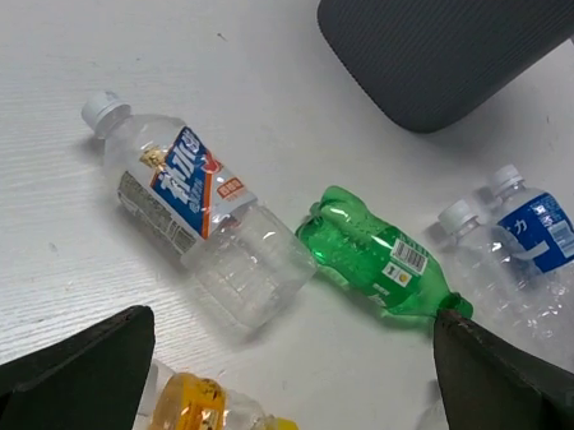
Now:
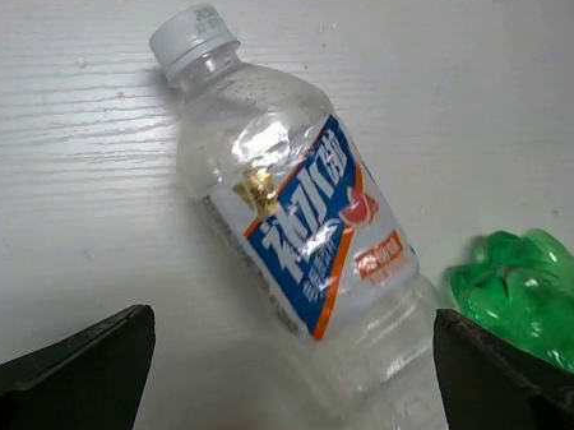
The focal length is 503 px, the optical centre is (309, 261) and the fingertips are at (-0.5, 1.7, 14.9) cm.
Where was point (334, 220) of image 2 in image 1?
[199, 170]
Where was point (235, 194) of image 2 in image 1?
[141, 163]
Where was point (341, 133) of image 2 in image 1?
[193, 133]
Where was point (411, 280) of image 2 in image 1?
[254, 202]
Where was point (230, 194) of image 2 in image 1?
[138, 164]
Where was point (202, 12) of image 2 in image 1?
[108, 93]
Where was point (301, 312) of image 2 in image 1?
[191, 223]
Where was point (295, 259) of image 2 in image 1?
[181, 191]
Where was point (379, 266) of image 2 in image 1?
[230, 191]
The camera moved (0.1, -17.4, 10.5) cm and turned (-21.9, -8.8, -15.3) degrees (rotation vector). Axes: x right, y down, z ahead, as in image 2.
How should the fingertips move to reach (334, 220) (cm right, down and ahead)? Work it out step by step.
Same point in image 1: (199, 170)
Lens distortion: small
Without the rotation = (199, 170) rotated by (21.9, 8.8, 15.3) degrees = (326, -70)
Parallax in y = -70 - 220 = -290 px
Pixels from centre = -70 - 261 = -331 px
Depth = (focal length * move down - pixels from centre * move ahead) / parallax = (503 * (-17.4) - (-331) * 10.5) / (-290) = (-8752.2 - (-3475.5)) / (-290) = -5276.7 / (-290) = 18.2 cm
Right of the camera = (x - centre x) * depth / focal length = (334 - 309) * 18.2 / 503 = 0.9 cm
Down from the camera = (y - centre y) * depth / focal length = (220 - 261) * 18.2 / 503 = -1.5 cm
Offset = (right, down, depth) - fingertips = (0.9, -1.5, 18.2) - (-0.5, 1.7, 14.9) = (1.4, -3.2, 3.3) cm
Is that point where the fingertips would close? no
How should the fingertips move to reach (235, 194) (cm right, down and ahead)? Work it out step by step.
Same point in image 1: (141, 163)
Lens distortion: small
Without the rotation = (141, 163) rotated by (21.9, 8.8, 15.3) degrees = (265, -94)
Parallax in y = -94 - 194 = -288 px
Pixels from centre = -94 - 261 = -355 px
Depth = (focal length * move down - pixels from centre * move ahead) / parallax = (503 * (-17.4) - (-355) * 10.5) / (-288) = (-8752.2 - (-3727.5)) / (-288) = -5024.7 / (-288) = 17.4 cm
Right of the camera = (x - centre x) * depth / focal length = (235 - 309) * 17.4 / 503 = -2.6 cm
Down from the camera = (y - centre y) * depth / focal length = (194 - 261) * 17.4 / 503 = -2.3 cm
Offset = (right, down, depth) - fingertips = (-2.6, -2.3, 17.4) - (-0.5, 1.7, 14.9) = (-2.1, -4.0, 2.5) cm
Is that point where the fingertips would close? no
